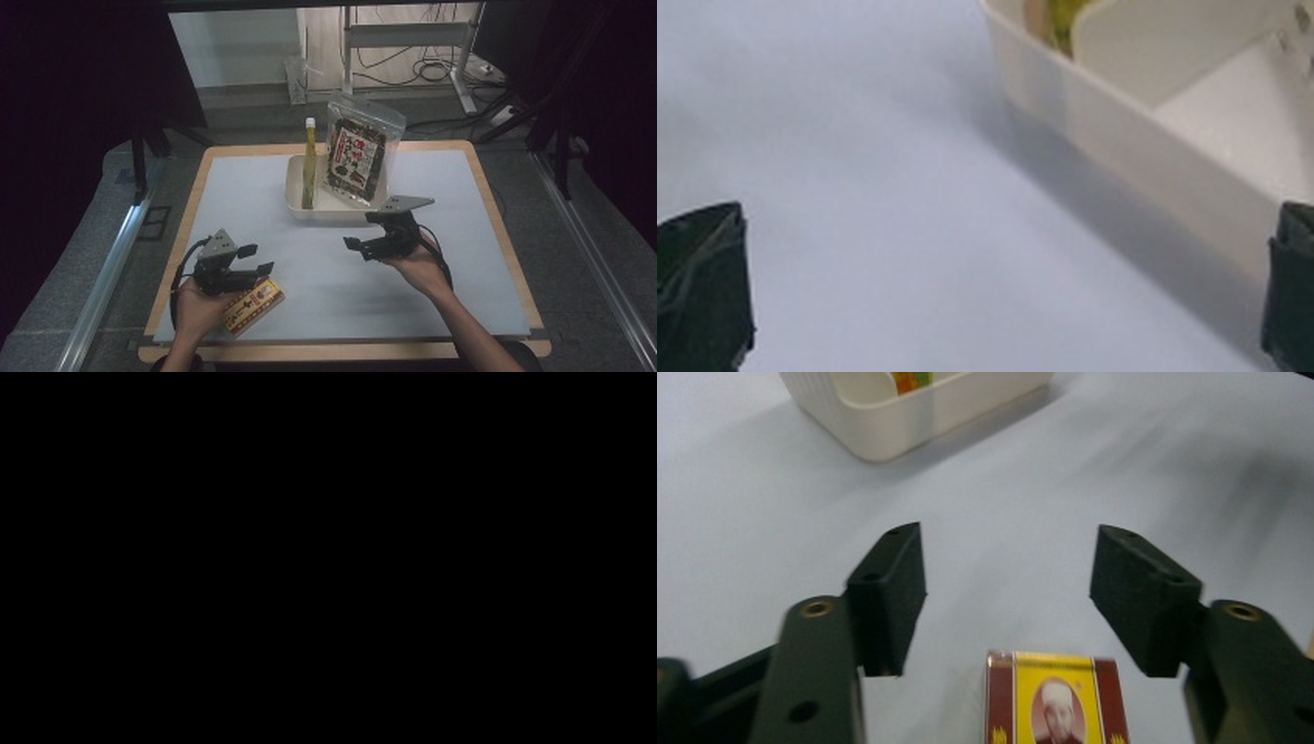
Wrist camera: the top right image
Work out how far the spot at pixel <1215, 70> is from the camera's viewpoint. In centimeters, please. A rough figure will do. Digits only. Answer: 29
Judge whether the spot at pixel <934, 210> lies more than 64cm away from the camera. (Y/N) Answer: N
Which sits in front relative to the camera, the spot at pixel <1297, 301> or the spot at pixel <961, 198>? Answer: spot at pixel <1297, 301>
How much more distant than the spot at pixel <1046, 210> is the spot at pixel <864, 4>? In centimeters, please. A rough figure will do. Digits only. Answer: 11
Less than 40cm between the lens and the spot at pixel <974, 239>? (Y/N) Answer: Y
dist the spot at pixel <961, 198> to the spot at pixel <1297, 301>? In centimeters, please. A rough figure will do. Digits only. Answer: 18
